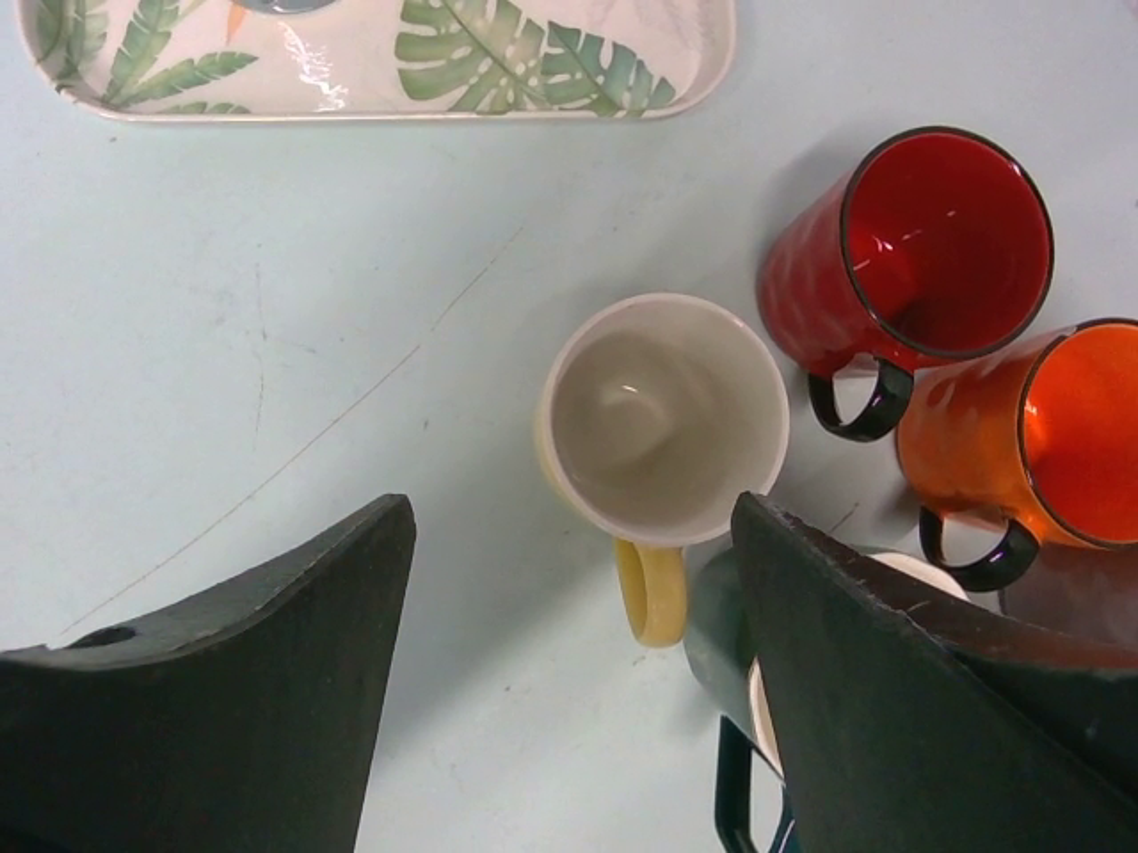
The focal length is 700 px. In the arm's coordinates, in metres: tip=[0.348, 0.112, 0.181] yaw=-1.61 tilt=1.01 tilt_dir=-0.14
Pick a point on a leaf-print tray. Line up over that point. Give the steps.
Leaf-print tray: at (144, 61)
Spot straight below the gripper: (516, 510)
Error right in the image ≈ -0.164 m
Error up in the image ≈ 0.194 m
Image right, in the arm's axes = (cos(yaw), sin(yaw)) = (cos(-1.61), sin(-1.61)) = (-0.039, -0.999)
Image up, in the arm's axes = (-sin(yaw), cos(yaw)) = (0.999, -0.039)
Move = error right · image right + error up · image up = -0.164 · (-0.039, -0.999) + 0.194 · (0.999, -0.039) = (0.200, 0.156) m
New position = tip + move = (0.348, 0.112) + (0.200, 0.156) = (0.548, 0.268) m
Distance to move = √(0.200² + 0.156²) = 0.254 m
Lined up before moving (within 0.02 m)? 0.254 ≥ 0.02, so no
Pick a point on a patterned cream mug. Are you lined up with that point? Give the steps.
Patterned cream mug: at (662, 422)
Spot straight below the gripper: (516, 510)
Error right in the image ≈ 0.064 m
Error up in the image ≈ 0.040 m
Image right, in the arm's axes = (cos(yaw), sin(yaw)) = (cos(-1.61), sin(-1.61)) = (-0.039, -0.999)
Image up, in the arm's axes = (-sin(yaw), cos(yaw)) = (0.999, -0.039)
Move = error right · image right + error up · image up = 0.064 · (-0.039, -0.999) + 0.040 · (0.999, -0.039) = (0.037, -0.065) m
New position = tip + move = (0.348, 0.112) + (0.037, -0.065) = (0.385, 0.047) m
Distance to move = √(0.037² + (-0.065)²) = 0.075 m
Lined up (within 0.02 m)? 0.075 ≥ 0.02, so no
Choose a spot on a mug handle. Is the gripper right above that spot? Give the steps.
Mug handle: at (653, 578)
Spot straight below the gripper: (516, 510)
Error right in the image ≈ 0.038 m
Error up in the image ≈ -0.023 m
Image right, in the arm's axes = (cos(yaw), sin(yaw)) = (cos(-1.61), sin(-1.61)) = (-0.039, -0.999)
Image up, in the arm's axes = (-sin(yaw), cos(yaw)) = (0.999, -0.039)
Move = error right · image right + error up · image up = 0.038 · (-0.039, -0.999) + (-0.023) · (0.999, -0.039) = (-0.024, -0.037) m
New position = tip + move = (0.348, 0.112) + (-0.024, -0.037) = (0.324, 0.075) m
Distance to move = √((-0.024)² + (-0.037)²) = 0.044 m
Lined up (within 0.02 m)? 0.044 ≥ 0.02, so no
